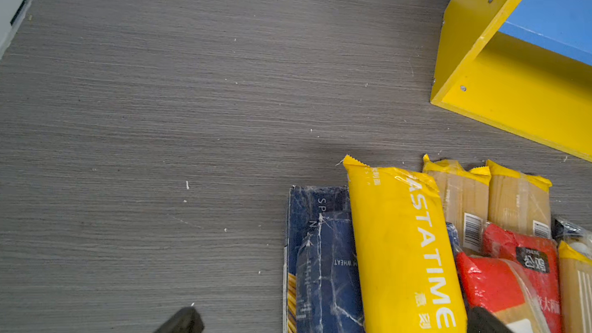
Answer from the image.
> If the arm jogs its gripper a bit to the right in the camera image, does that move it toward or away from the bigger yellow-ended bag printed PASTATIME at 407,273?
toward
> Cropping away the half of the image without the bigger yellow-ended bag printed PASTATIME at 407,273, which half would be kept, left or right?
right
